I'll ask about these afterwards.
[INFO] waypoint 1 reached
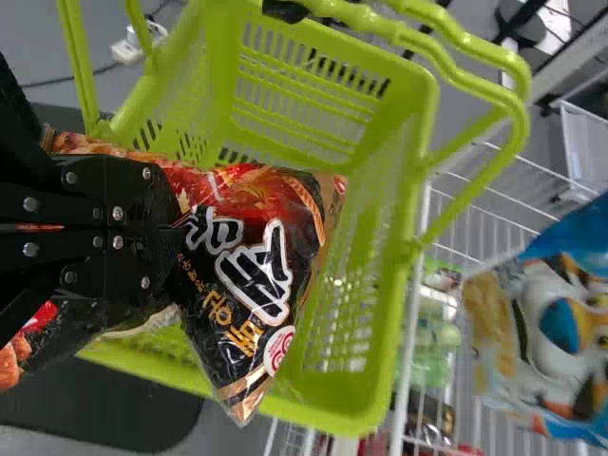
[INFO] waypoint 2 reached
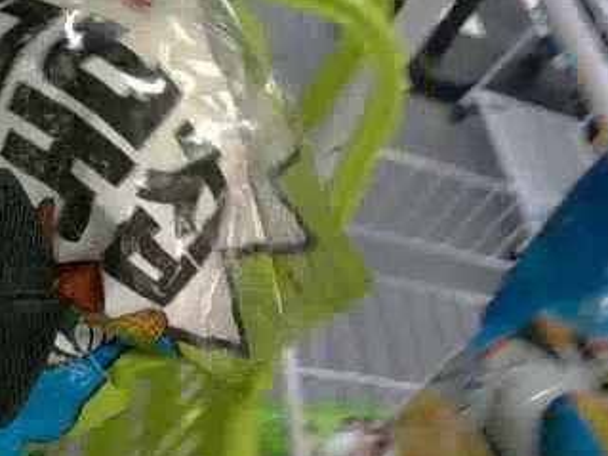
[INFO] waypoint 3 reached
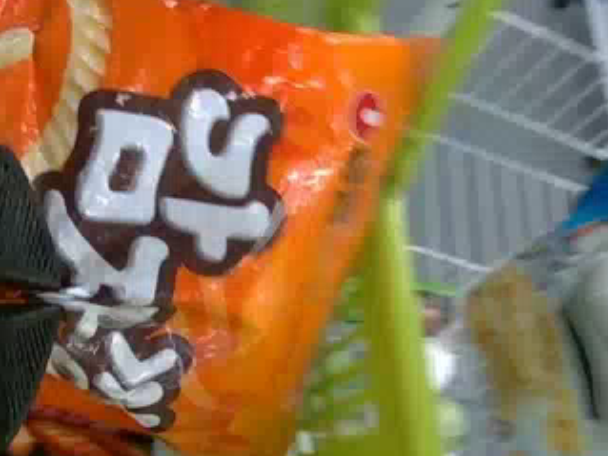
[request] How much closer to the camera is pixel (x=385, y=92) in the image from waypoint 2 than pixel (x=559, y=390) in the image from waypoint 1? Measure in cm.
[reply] 9.0 cm
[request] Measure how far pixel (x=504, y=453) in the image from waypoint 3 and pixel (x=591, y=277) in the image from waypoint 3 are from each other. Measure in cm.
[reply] 12.1 cm
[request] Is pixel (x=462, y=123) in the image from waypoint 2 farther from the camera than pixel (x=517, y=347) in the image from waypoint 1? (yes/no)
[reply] Yes
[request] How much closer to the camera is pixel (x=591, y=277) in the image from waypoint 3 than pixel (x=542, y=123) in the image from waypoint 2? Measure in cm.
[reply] 178.2 cm
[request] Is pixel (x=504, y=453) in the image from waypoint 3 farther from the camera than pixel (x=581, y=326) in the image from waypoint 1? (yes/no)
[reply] Yes
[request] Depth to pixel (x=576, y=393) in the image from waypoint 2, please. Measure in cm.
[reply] 39.0 cm
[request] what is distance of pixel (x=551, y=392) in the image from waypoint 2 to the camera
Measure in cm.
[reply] 40.0 cm
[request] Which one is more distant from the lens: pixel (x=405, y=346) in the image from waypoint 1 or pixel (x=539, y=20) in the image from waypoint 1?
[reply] Pixel (x=539, y=20) in the image from waypoint 1
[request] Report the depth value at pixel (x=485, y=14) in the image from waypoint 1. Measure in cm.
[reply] 209.1 cm
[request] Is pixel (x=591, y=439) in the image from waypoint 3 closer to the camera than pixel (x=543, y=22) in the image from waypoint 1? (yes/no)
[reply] Yes
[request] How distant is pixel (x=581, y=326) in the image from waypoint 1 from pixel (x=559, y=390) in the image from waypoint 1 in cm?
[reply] 6.7 cm
